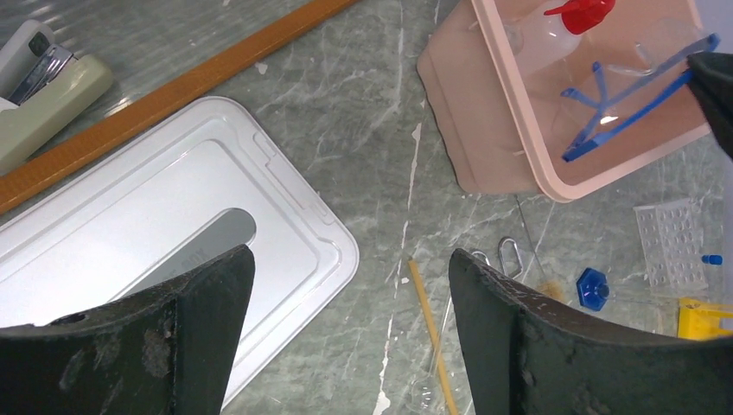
> Which way would a fan aimed from the white lid seen at (120, 229) at the bottle seen at (545, 35) push the air, left or right as seen by the camera?
Options: right | left
right
> If a flashlight at the white lid seen at (120, 229) were aimed straight at the bottle seen at (545, 35), which way across the photo would its beam point, right or left?
Options: left | right
right
> In standard image coordinates, where y grows downward, which of the white lid seen at (120, 229) or the bottle seen at (545, 35) has the smaller y value?
Options: the bottle | the white lid
the bottle
